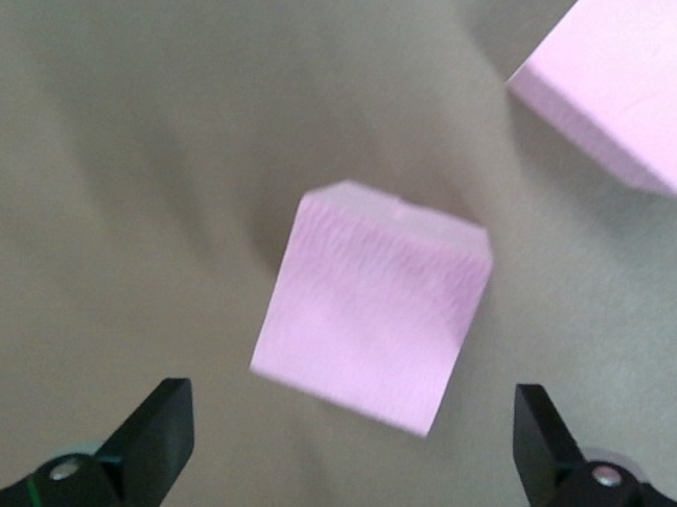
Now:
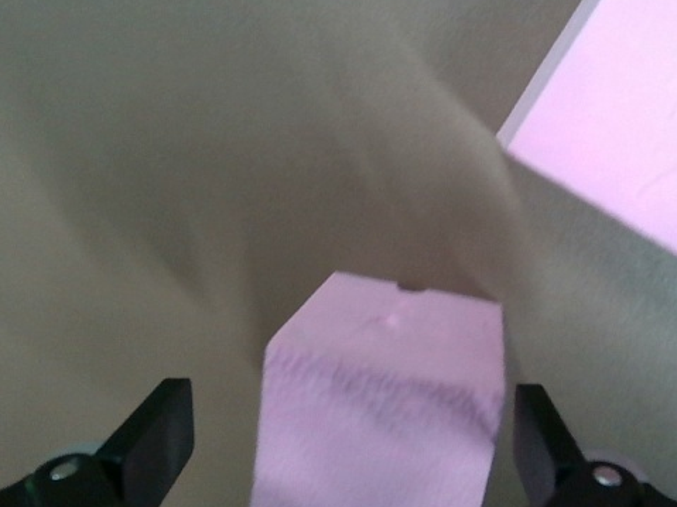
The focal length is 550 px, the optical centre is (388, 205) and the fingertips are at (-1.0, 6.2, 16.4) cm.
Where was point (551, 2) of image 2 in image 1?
out of view
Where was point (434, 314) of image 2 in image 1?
[433, 217]
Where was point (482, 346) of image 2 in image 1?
[472, 242]
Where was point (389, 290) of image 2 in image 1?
[394, 199]
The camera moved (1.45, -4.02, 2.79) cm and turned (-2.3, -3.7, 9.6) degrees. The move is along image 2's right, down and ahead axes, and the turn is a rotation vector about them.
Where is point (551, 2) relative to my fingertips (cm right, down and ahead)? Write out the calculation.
Same point in image 1: out of view, so can't triangulate
Depth: about 16.7 cm
Right of the camera = (x - centre x) * depth / focal length = (551 - 388) * 16.7 / 550 = 4.9 cm
Down from the camera = (y - centre y) * depth / focal length = (2 - 205) * 16.7 / 550 = -6.2 cm
Offset = (right, down, depth) - fingertips = (4.9, -6.2, 16.7) - (-1.0, 6.2, 16.4) = (5.9, -12.4, 0.3) cm
Between the fingers? no
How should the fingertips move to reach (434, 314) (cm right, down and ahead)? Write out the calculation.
Same point in image 1: (433, 217)
Lens distortion: small
With the camera's turn undone = (433, 217) rotated by (2.3, 3.7, -9.6) degrees = (468, 184)
Parallax in y = 184 - 314 = -130 px
Pixels from centre = 184 - 205 = -21 px
Depth = (focal length * move down - pixels from centre * move ahead) / parallax = (550 * (-4.02) - (-21) * 2.79) / (-130) = (-2211 - (-58.59)) / (-130) = -2152.41 / (-130) = 16.6 cm
Right of the camera = (x - centre x) * depth / focal length = (434 - 388) * 16.6 / 550 = 1.4 cm
Down from the camera = (y - centre y) * depth / focal length = (314 - 205) * 16.6 / 550 = 3.3 cm
Offset = (right, down, depth) - fingertips = (1.4, 3.3, 16.6) - (-1.0, 6.2, 16.4) = (2.4, -2.9, 0.2) cm
Between the fingers? no
